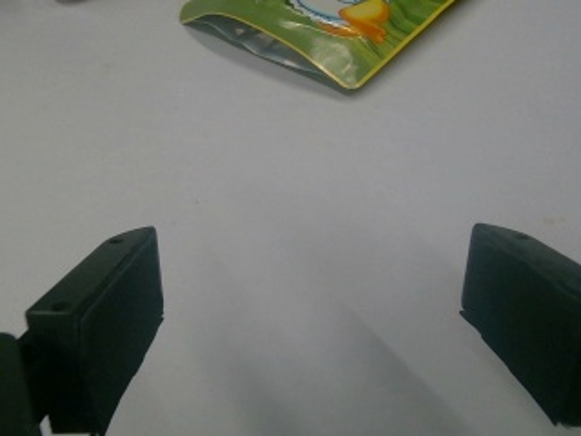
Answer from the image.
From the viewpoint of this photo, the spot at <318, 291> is 5.6 inches away.
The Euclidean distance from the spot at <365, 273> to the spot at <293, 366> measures 1.7 inches.
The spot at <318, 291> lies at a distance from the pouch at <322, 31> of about 5.6 inches.
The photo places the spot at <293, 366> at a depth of 5.0 inches.
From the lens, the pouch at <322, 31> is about 8.2 inches away.
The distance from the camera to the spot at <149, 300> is 3.4 inches.
